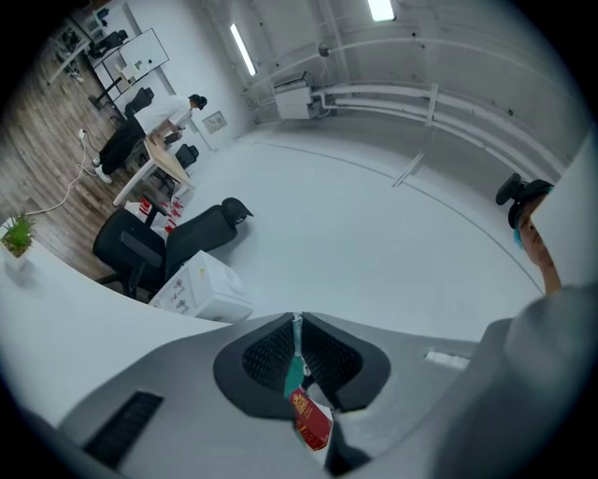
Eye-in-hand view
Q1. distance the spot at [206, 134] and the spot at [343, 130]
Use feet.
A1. 12.4 ft

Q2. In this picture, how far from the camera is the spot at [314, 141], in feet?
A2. 5.7 ft

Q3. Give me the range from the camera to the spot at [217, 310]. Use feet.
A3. 1.7 ft

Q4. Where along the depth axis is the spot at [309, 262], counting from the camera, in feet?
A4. 2.6 ft

